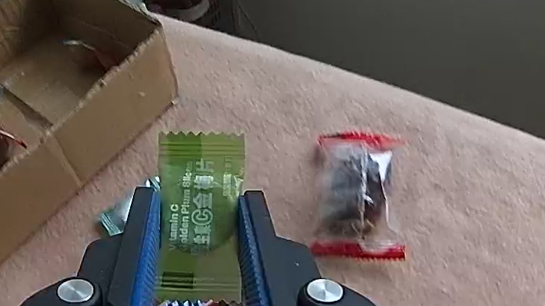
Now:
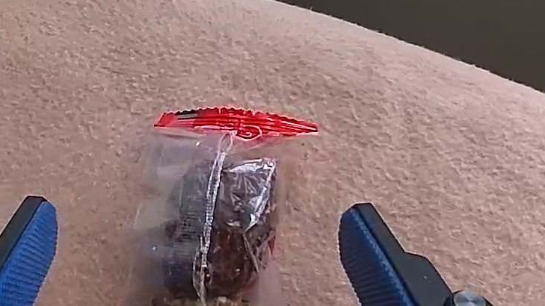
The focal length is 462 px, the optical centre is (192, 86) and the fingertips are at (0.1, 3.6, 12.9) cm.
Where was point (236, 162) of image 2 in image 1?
[370, 154]
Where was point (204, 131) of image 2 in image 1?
[349, 142]
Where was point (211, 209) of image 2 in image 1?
[364, 172]
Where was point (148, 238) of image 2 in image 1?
[329, 190]
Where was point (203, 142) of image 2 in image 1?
[350, 146]
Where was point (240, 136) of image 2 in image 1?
[368, 144]
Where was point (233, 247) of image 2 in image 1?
[375, 191]
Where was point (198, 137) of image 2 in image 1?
[347, 144]
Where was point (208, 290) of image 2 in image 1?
[364, 213]
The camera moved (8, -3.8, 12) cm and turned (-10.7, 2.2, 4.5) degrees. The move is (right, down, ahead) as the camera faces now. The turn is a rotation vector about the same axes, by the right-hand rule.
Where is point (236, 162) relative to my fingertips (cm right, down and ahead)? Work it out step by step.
Same point in image 1: (370, 154)
Lens distortion: too large to triangulate
Estimated depth ≈ 12.9 cm
Right of the camera = (x - centre x) × depth / focal length = (236 - 192) × 12.9 / 462 = 1.2 cm
Down from the camera = (y - centre y) × depth / focal length = (162 - 86) × 12.9 / 462 = 2.1 cm
From the fingertips = (right, down, depth) - fingertips = (1.2, 2.1, 12.9) - (0.1, 3.6, 12.9) = (1.1, -1.5, 0.0) cm
If I closed now, would that point be between the fingertips? maybe
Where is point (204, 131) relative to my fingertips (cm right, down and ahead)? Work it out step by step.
Same point in image 1: (349, 142)
Lens distortion: too large to triangulate
Estimated depth ≈ 14.5 cm
Right of the camera = (x - centre x) × depth / focal length = (204 - 192) × 14.5 / 462 = 0.4 cm
Down from the camera = (y - centre y) × depth / focal length = (131 - 86) × 14.5 / 462 = 1.4 cm
From the fingertips = (right, down, depth) - fingertips = (0.4, 1.4, 14.5) - (0.1, 3.6, 12.9) = (0.3, -2.2, 1.6) cm
If I closed now, would that point be between the fingertips? no
